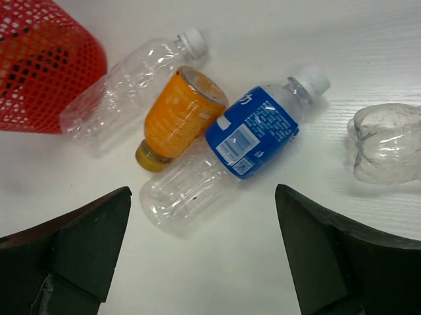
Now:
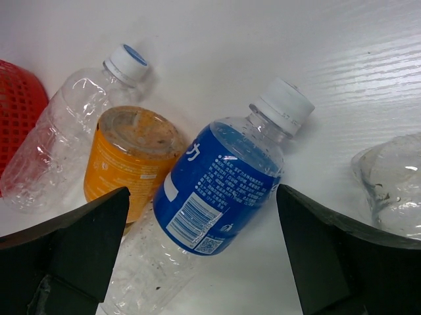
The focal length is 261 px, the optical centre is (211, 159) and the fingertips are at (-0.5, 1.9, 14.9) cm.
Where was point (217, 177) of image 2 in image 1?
[262, 114]
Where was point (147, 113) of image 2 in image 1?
[204, 77]
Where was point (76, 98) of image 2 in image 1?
[152, 56]
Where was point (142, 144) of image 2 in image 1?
[205, 92]
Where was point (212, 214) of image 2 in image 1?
[252, 140]
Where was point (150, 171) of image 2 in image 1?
[207, 112]
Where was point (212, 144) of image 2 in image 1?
[261, 94]
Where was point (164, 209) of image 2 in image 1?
[216, 135]
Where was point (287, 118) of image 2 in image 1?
[313, 87]
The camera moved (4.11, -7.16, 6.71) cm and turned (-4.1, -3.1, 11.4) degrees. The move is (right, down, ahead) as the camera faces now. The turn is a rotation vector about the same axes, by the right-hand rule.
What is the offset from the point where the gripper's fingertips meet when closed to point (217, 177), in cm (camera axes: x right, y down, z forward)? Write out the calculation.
Same point in image 1: (262, 114)
Lens distortion: small
With the camera's turn undone = (262, 114) rotated by (4.1, 3.1, -11.4) degrees = (266, 83)
Disparity in y = 83 - 177 = -94 px
Pixels from centre = 83 - 159 = -76 px
Depth = (focal length * move down - pixels from centre * move ahead) / disparity = (261 * (-7.16) - (-76) * 6.71) / (-94) = (-1868.76 - (-509.96)) / (-94) = -1358.8 / (-94) = 14.5 cm
Right of the camera = (x - centre x) * depth / focal length = (217 - 211) * 14.5 / 261 = 0.3 cm
Down from the camera = (y - centre y) * depth / focal length = (177 - 159) * 14.5 / 261 = 1.0 cm
From the fingertips = (right, down, depth) - fingertips = (0.3, 1.0, 14.5) - (-0.5, 1.9, 14.9) = (0.8, -0.9, -0.4) cm
Between the fingers? yes
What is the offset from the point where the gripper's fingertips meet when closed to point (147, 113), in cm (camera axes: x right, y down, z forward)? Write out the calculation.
Same point in image 1: (204, 77)
Lens distortion: small
With the camera's turn undone = (204, 77) rotated by (4.1, 3.1, -11.4) degrees = (200, 58)
Disparity in y = 58 - 113 = -55 px
Pixels from centre = 58 - 159 = -101 px
Depth = (focal length * move down - pixels from centre * move ahead) / disparity = (261 * (-7.16) - (-101) * 6.71) / (-55) = (-1868.76 - (-677.71)) / (-55) = -1191.05 / (-55) = 21.7 cm
Right of the camera = (x - centre x) * depth / focal length = (147 - 211) * 21.7 / 261 = -5.3 cm
Down from the camera = (y - centre y) * depth / focal length = (113 - 159) * 21.7 / 261 = -3.8 cm
From the fingertips = (right, down, depth) - fingertips = (-5.3, -3.8, 21.7) - (-0.5, 1.9, 14.9) = (-4.8, -5.7, 6.8) cm
Between the fingers? no
